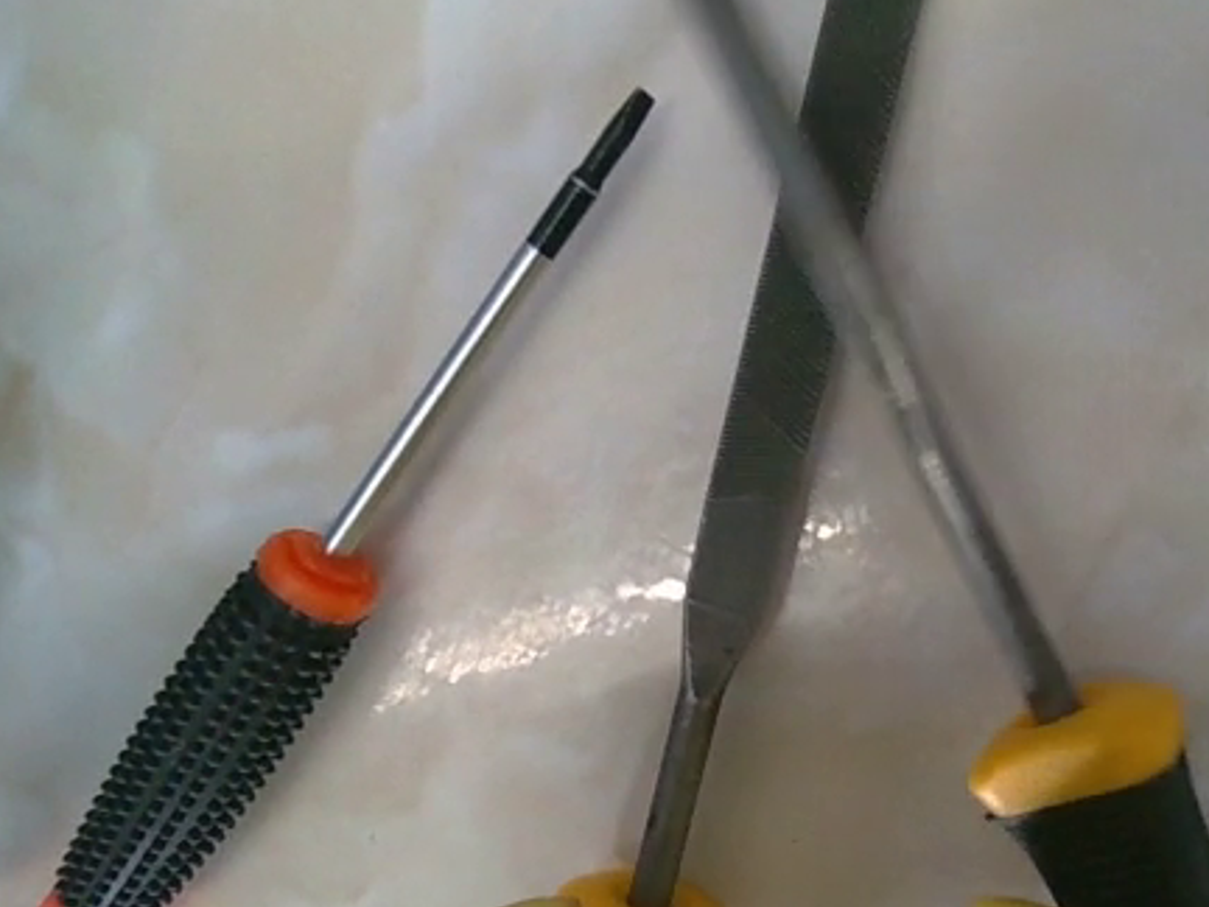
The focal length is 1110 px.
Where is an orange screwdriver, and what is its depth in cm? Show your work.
Pixel: (270, 650)
Opposite edges: (214, 610), (327, 684)
Apparent span = √((327 − 214)² + (684 − 610)²) = 135 px
Real span ≈ 1.2 cm
Depth = focal length × real span / apparent span = 1110 × 1.2 / 135 = 9.9 cm
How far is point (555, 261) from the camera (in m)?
0.100
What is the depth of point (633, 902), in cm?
10.0
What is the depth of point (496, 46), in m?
0.098
